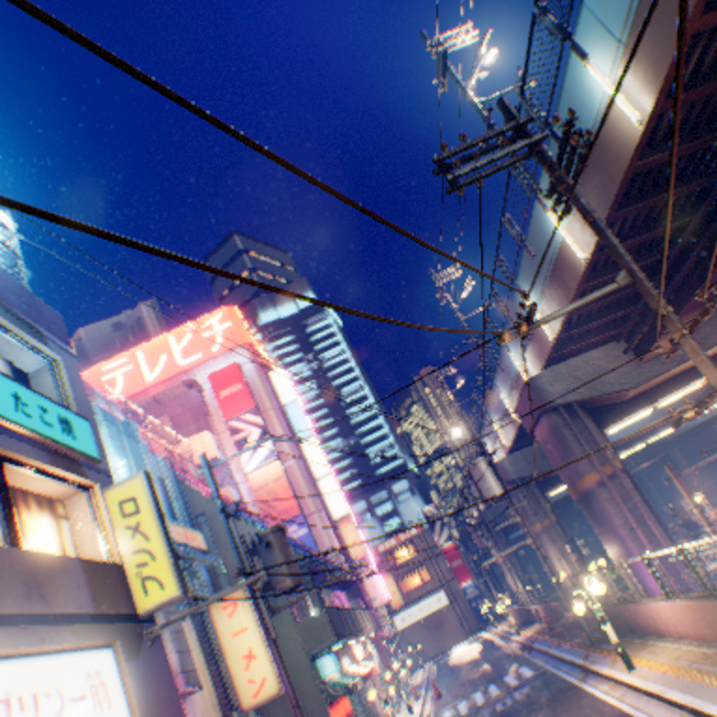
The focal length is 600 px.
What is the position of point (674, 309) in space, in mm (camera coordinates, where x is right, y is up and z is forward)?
(10369, 1577, 18753)

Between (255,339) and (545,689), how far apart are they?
4194 centimetres

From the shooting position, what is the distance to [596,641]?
69.0 feet

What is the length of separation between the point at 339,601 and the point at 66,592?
2939 centimetres

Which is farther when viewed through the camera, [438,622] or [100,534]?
[438,622]

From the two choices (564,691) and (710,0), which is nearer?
(710,0)

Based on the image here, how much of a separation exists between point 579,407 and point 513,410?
18.3 ft

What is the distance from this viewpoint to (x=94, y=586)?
395 inches

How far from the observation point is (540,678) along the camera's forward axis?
2132 cm

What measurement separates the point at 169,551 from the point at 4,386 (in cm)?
402

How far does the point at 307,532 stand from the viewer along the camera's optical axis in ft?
142

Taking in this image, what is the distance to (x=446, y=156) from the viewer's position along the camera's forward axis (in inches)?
373

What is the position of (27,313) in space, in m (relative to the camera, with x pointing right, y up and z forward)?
(-6.52, 0.89, 12.50)

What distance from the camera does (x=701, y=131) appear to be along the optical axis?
41.6 ft

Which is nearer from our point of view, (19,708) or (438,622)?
(19,708)

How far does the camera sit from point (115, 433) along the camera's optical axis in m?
17.9

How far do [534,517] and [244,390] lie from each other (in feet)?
80.7

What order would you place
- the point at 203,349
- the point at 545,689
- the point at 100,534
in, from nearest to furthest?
the point at 100,534
the point at 545,689
the point at 203,349

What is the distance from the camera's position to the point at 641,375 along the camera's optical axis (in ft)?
72.9

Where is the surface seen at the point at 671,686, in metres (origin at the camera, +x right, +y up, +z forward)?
(6.53, -6.82, 11.97)

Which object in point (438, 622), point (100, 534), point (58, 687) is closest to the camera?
point (58, 687)

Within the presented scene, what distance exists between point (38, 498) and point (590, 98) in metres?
13.3

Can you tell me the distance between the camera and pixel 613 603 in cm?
1955
